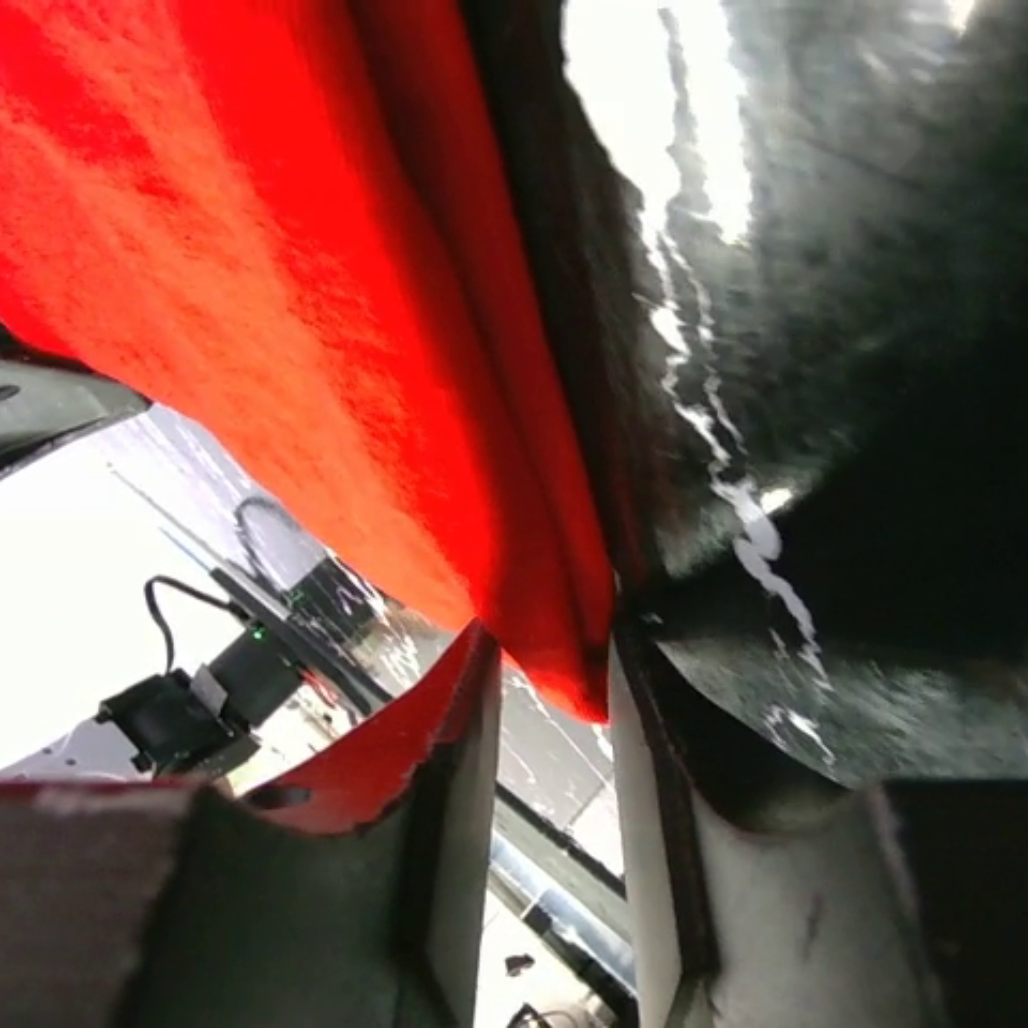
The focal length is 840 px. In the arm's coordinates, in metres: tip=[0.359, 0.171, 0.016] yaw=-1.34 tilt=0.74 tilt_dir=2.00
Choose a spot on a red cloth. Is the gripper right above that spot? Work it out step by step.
Red cloth: at (238, 204)
Spot straight below the gripper: (553, 632)
Error right in the picture ≈ -0.044 m
Error up in the picture ≈ 0.072 m
Picture right, in the arm's axes = (cos(yaw), sin(yaw)) = (cos(-1.34), sin(-1.34)) = (0.229, -0.973)
Picture up, in the arm's axes = (-sin(yaw), cos(yaw)) = (0.973, 0.229)
Move = error right · picture right + error up · picture up = -0.044 · (0.229, -0.973) + 0.072 · (0.973, 0.229) = (0.060, 0.059) m
New position = tip + move = (0.359, 0.171) + (0.060, 0.059) = (0.419, 0.230) m
Length of the move = √(0.060² + 0.059²) = 0.084 m
Lined up (within 0.02 m)? 0.084 ≥ 0.02, so no
